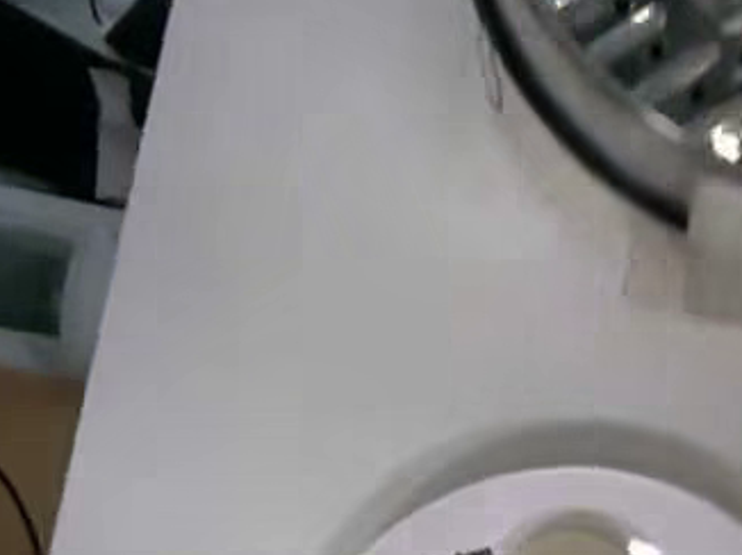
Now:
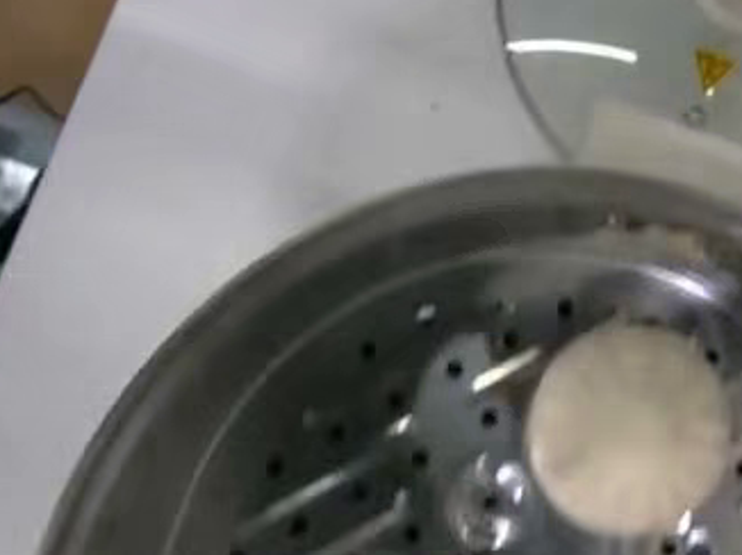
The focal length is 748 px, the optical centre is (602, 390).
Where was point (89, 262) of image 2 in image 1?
out of view
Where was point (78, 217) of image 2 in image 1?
out of view
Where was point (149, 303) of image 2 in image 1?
out of view
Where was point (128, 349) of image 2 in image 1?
out of view
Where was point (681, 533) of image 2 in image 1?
out of view
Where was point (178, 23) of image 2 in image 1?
out of view
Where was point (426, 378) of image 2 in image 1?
out of view
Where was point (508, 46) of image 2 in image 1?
out of view
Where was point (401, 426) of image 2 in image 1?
out of view
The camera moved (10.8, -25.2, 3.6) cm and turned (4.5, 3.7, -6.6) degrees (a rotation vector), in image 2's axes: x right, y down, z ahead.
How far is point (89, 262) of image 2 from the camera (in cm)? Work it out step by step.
In image 1: out of view, so can't triangulate
Depth by eye ≈ 41.2 cm
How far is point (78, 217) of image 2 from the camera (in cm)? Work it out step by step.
In image 1: out of view, so can't triangulate
Depth by eye ≈ 41.4 cm
